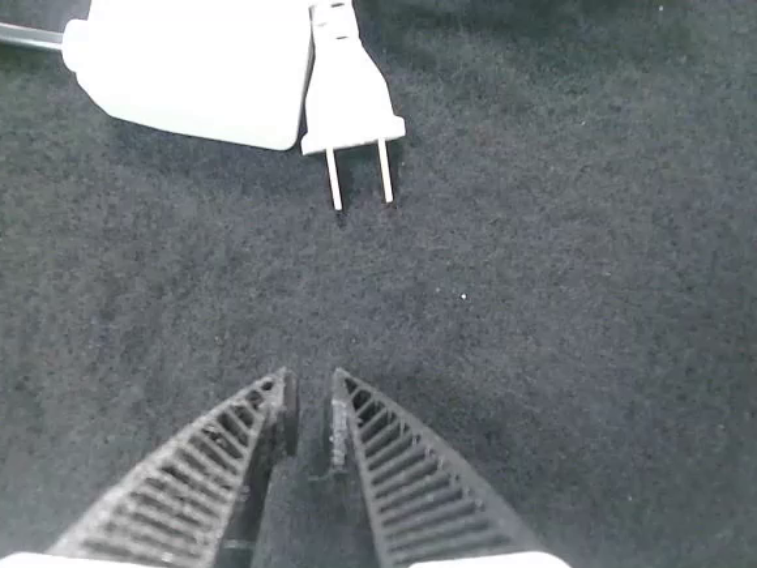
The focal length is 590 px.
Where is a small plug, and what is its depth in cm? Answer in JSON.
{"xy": [351, 110], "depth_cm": 13.7}
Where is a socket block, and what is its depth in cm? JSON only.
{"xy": [189, 59], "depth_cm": 13.2}
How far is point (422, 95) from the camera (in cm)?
15.2
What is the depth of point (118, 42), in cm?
13.2
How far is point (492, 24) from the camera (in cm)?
15.4
